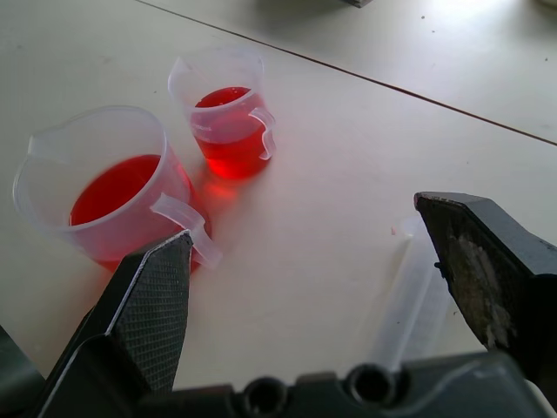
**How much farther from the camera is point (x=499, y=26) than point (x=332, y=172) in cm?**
6.4 cm

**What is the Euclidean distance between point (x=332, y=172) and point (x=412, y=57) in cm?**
15.4 cm

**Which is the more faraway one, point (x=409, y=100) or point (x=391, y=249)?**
point (x=409, y=100)

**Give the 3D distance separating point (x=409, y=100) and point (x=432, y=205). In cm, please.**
24.1 cm

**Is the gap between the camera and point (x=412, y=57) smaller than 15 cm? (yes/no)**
no

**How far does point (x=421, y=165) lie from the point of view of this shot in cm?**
26.7 cm

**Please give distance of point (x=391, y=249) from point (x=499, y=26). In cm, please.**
27.1 cm

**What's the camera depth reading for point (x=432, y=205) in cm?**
9.4 cm

